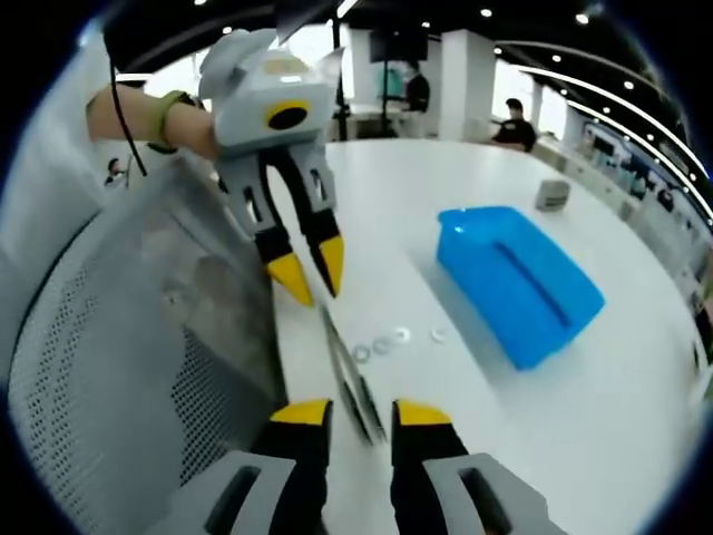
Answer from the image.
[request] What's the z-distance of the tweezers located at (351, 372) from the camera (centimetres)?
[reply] 16.5 cm
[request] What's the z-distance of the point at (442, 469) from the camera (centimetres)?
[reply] 4.8 cm
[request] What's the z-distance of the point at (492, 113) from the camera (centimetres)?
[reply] 294.4 cm
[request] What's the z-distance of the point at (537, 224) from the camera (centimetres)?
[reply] 32.1 cm
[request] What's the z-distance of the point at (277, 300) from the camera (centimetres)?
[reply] 21.4 cm
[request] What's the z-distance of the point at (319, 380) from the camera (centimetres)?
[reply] 16.1 cm
